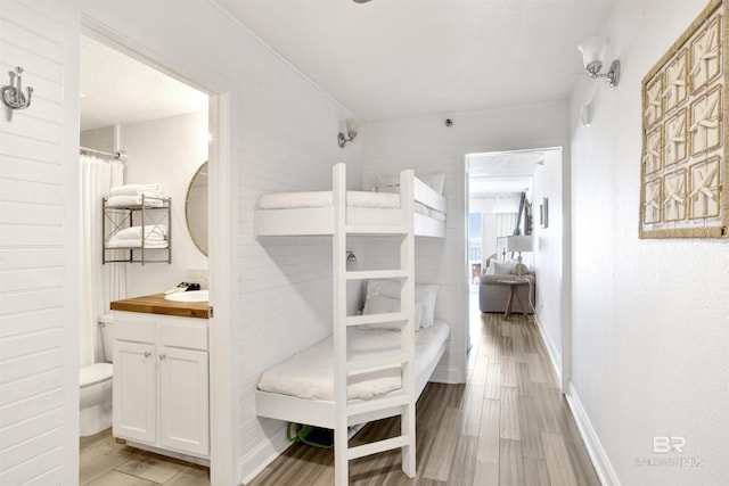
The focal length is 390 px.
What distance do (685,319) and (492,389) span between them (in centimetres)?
252

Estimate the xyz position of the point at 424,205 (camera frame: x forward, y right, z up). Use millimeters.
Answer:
(2732, 423, 266)

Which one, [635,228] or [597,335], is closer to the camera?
[635,228]

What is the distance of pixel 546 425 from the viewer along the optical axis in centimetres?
281

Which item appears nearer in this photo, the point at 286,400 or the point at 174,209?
the point at 286,400

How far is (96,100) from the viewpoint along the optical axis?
115 inches

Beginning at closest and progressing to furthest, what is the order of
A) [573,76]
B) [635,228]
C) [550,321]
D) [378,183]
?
[635,228] → [573,76] → [378,183] → [550,321]

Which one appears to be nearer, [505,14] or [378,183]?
[505,14]

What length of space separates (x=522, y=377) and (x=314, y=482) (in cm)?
244

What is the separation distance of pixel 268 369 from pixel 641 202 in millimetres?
2139

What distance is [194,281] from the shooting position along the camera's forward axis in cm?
307

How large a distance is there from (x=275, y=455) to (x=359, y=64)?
2.67m

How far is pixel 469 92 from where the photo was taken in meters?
3.23

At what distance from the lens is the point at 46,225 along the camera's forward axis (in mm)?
1289

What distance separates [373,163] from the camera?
159 inches

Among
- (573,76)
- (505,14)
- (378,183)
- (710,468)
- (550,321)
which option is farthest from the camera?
(550,321)

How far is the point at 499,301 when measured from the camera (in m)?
6.97

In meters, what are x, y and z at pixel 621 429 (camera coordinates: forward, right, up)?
(1.88, 1.25, -0.91)

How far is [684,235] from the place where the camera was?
3.94ft

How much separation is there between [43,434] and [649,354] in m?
2.21

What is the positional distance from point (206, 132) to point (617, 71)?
2.81m

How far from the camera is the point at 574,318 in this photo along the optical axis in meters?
3.15

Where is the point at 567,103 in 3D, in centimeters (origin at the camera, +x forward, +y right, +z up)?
(342, 180, 124)
